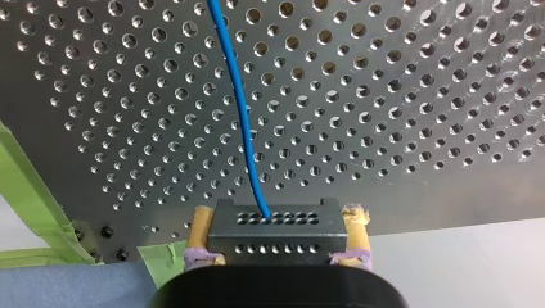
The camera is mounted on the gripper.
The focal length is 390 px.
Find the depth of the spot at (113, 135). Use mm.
284 millimetres

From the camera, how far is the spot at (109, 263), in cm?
38.7 centimetres

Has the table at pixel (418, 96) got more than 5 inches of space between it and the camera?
Yes

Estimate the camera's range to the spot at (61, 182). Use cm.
31.2 centimetres

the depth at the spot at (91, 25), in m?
0.235 metres

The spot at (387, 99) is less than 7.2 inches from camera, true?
No

